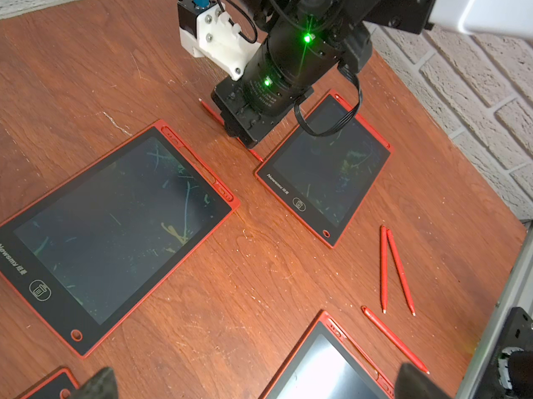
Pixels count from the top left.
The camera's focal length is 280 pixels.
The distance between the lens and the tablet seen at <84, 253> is 11.3 inches.
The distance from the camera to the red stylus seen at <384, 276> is 15.1 inches.
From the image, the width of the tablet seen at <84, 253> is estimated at 5.6 inches.
